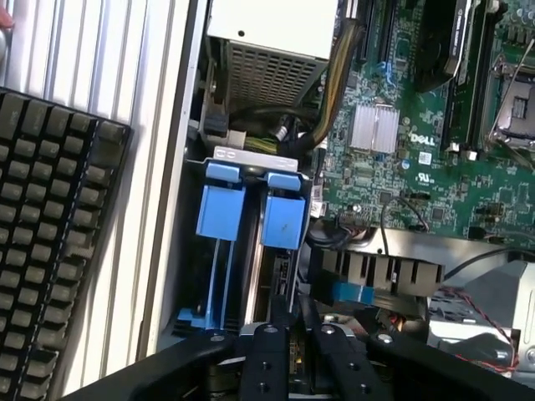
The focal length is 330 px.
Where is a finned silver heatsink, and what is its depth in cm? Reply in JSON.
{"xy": [376, 123], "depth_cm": 31.4}
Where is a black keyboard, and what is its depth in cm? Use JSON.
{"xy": [62, 154], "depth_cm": 28.1}
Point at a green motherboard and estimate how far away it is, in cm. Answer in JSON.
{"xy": [452, 187], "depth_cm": 33.5}
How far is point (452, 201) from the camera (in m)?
0.335
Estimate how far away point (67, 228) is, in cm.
28.7
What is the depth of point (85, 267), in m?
0.300
